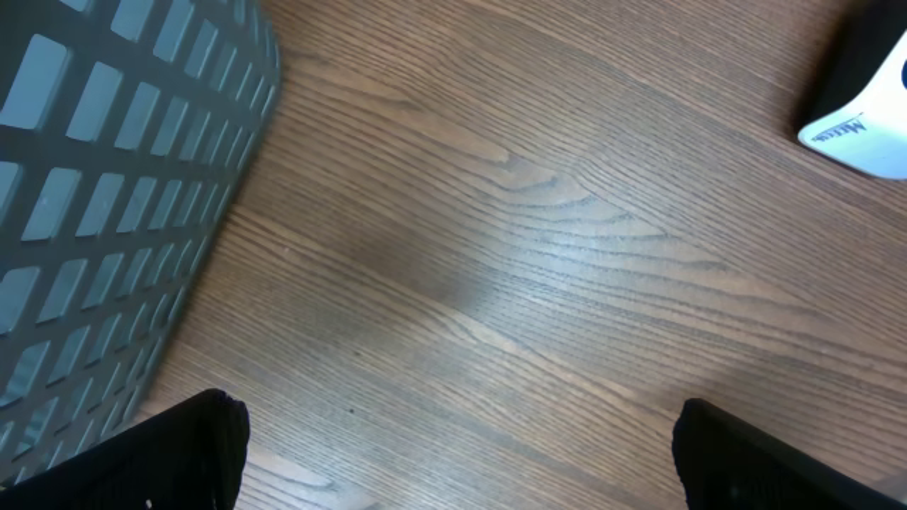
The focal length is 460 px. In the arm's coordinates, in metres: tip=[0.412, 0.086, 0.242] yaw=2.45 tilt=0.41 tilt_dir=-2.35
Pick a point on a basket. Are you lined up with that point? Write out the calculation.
Basket: at (114, 184)
Spot straight below the gripper: (441, 284)
Offset right in the picture ≈ -0.130 m
Offset up in the picture ≈ 0.056 m
Picture right, in the arm's axes = (cos(yaw), sin(yaw)) = (cos(2.45), sin(2.45)) = (-0.770, 0.638)
Picture up, in the arm's axes = (-sin(yaw), cos(yaw)) = (-0.638, -0.770)
Move = offset right * picture right + offset up * picture up = -0.130 * (-0.770, 0.638) + 0.056 * (-0.638, -0.770) = (0.064, -0.126) m
Target = tip + move = (0.412, 0.086) + (0.064, -0.126) = (0.476, -0.040) m
Length of the move = sqrt(0.064^2 + (-0.126)^2) = 0.141 m
Lined up (within 0.02 m)? 0.141 >= 0.02, so no
